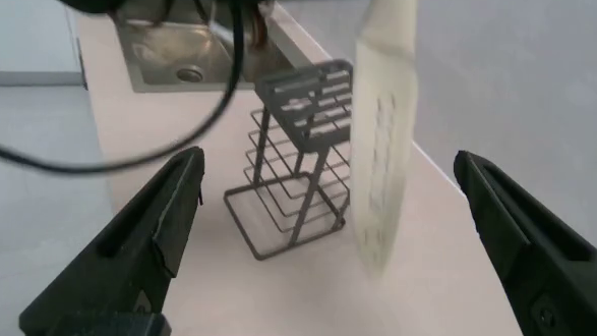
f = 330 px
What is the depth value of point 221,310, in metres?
Point 221,310 sits about 0.392 m away.
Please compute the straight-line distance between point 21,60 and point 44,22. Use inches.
Straight line: 9.1 in.
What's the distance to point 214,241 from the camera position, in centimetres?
Estimated at 45.3 cm.
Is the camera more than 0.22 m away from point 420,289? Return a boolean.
true
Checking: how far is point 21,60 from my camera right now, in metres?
Roughly 1.543 m from the viewpoint.
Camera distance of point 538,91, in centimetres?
Point 538,91 sits about 51.8 cm away.
